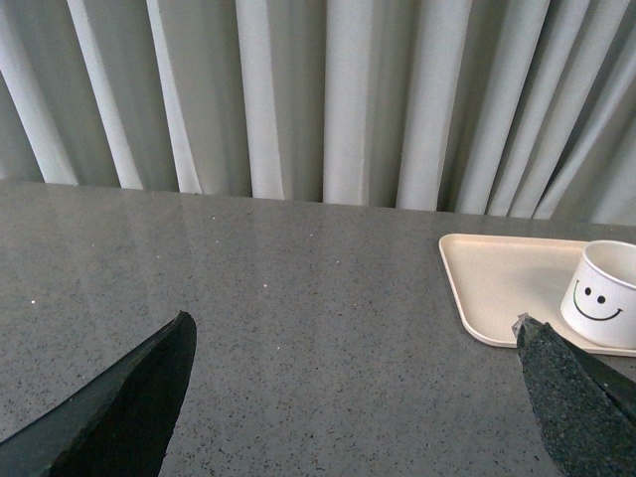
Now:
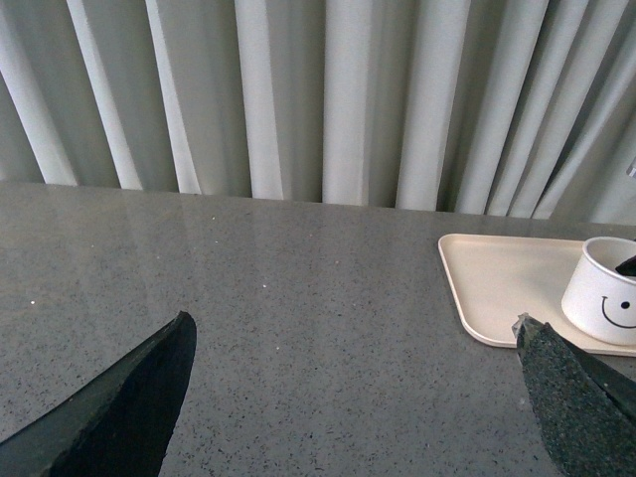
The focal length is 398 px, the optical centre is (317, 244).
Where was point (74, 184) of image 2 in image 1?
[74, 183]
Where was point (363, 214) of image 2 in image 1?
[363, 213]
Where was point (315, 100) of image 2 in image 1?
[316, 100]
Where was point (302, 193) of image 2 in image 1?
[303, 192]
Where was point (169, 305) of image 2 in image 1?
[169, 305]
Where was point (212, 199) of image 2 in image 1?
[212, 198]
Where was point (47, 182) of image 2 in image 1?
[47, 181]
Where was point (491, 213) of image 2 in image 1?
[492, 213]
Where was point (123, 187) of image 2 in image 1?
[123, 186]
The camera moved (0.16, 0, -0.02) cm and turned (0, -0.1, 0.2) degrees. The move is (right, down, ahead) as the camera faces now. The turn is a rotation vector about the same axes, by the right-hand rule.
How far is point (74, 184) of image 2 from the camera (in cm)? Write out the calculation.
Same point in image 1: (74, 183)
Lens distortion: small
Without the rotation = (74, 183) rotated by (0, 0.1, -0.2) degrees = (75, 184)
Parallax in x = 75 − 74 = 1 px, too small to triangulate
Estimated depth ≈ 75.2 cm
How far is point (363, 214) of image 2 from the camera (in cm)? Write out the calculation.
Same point in image 1: (363, 213)
Lens distortion: small
Without the rotation = (363, 213) rotated by (0, 0.1, -0.2) degrees = (364, 213)
Parallax in x = 364 − 363 = 1 px, too small to triangulate
Estimated depth ≈ 67.9 cm
